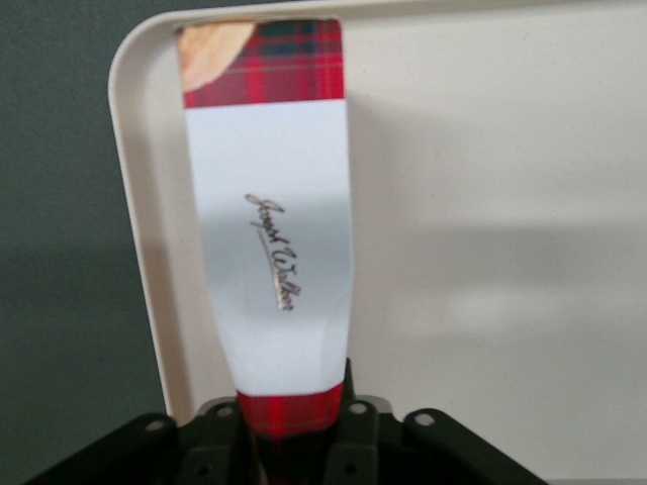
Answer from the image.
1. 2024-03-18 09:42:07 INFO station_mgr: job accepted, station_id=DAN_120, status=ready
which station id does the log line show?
the station id is DAN_120.
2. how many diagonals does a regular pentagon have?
five diagonals
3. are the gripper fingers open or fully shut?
they're partly open, with the end of a package between them.
4. What depth does the camera see the spot at pixel x=555, y=317 at (cm)? Roughly is fine.
19 centimetres
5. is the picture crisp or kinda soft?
it's a bit soft and grainy, though the main shapes are easy to make out.
6. For this image, determine the depth of the red cookie box located at x=271, y=232. (in cm) Roughly is fine.
9 centimetres
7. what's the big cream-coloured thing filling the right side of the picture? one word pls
tray
